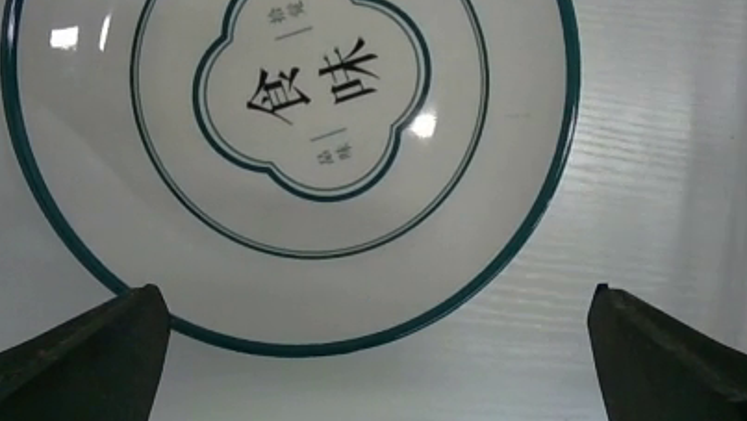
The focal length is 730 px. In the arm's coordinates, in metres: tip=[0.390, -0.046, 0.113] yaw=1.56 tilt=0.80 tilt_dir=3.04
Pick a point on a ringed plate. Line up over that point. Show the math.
Ringed plate: pixel (293, 65)
Where the gripper would land: (357, 248)
Offset right in the picture ≈ -0.021 m
Offset up in the picture ≈ 0.060 m
Picture right, in the arm's axes = (cos(yaw), sin(yaw)) = (cos(1.56), sin(1.56)) = (0.011, 1.000)
Picture up, in the arm's axes = (-sin(yaw), cos(yaw)) = (-1.000, 0.011)
Move = offset right * picture right + offset up * picture up = -0.021 * (0.011, 1.000) + 0.060 * (-1.000, 0.011) = (-0.060, -0.020) m
Target = tip + move = (0.390, -0.046) + (-0.060, -0.020) = (0.330, -0.066) m
Length of the move = sqrt((-0.060)^2 + (-0.020)^2) = 0.063 m
Lined up to begin with (within 0.02 m)? 0.063 >= 0.02, so no
